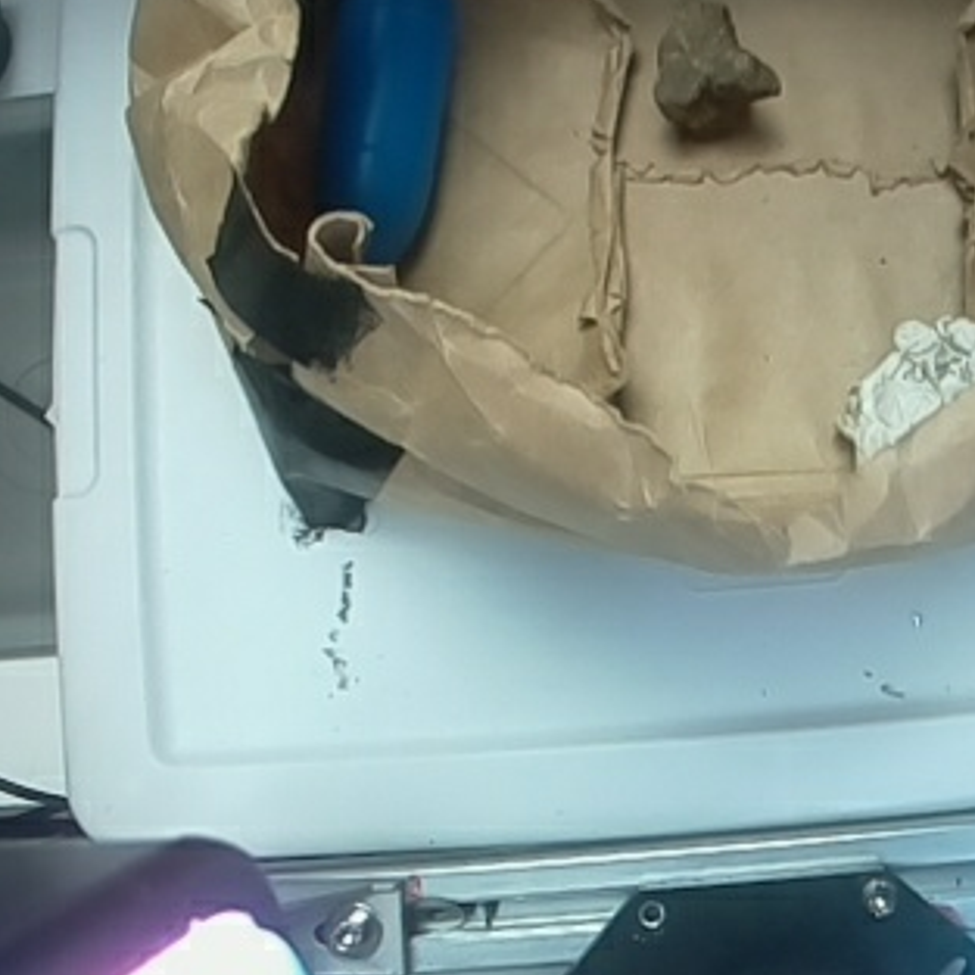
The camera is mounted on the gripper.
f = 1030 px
Question: To reach the rock, which vertical direction in the picture must the white lid travel? Return JSON.
Answer: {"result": "up"}

Question: Given a maximum jaw aperture of 5.7 cm, is the rock too wide to be grasped between the jaws? Return JSON.
Answer: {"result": false}

Question: Give the horizontal direction the white lid has to move in to be centred in the image. Return JSON.
Answer: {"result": "left"}

Question: Which way sideways should the rock move so that it sits halfway across the photo horizontally? Return JSON.
Answer: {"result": "left"}

